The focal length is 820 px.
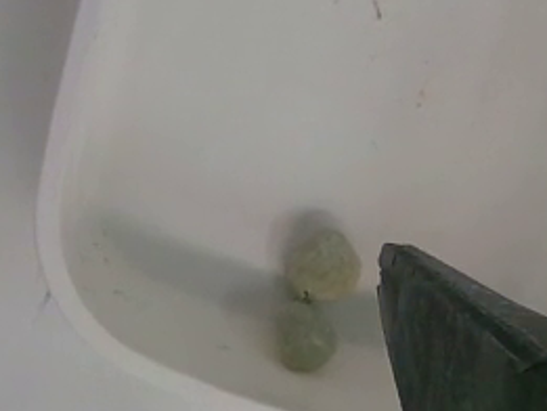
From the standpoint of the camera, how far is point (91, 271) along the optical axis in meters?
0.335

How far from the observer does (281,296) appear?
0.381 meters

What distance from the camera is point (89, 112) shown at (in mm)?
350

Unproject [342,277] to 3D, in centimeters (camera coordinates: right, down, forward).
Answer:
(2.9, 3.2, 37.2)

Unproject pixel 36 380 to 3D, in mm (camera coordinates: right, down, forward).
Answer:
(-103, 76, 348)

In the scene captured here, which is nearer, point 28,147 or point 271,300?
point 28,147

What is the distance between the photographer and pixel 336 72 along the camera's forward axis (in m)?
0.387

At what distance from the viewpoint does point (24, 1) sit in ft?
1.117

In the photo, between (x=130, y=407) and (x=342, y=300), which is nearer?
(x=130, y=407)

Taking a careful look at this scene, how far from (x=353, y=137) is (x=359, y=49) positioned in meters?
0.041

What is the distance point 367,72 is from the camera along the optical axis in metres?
0.392

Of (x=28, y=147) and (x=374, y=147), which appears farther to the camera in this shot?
(x=374, y=147)

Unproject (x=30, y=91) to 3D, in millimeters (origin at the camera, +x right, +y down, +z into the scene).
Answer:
(-105, -50, 343)

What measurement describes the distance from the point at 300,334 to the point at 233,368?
0.144 feet

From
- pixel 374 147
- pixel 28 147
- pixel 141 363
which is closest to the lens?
pixel 141 363

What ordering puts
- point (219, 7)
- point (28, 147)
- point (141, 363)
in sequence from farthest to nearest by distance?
point (219, 7)
point (28, 147)
point (141, 363)

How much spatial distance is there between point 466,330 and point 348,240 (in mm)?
274

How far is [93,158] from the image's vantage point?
0.352m

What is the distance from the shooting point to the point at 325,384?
0.356 m

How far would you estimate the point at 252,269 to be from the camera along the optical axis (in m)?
0.377

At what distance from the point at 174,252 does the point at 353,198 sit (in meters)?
0.088

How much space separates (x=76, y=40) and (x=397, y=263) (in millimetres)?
167

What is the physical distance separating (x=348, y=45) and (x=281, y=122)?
0.049m
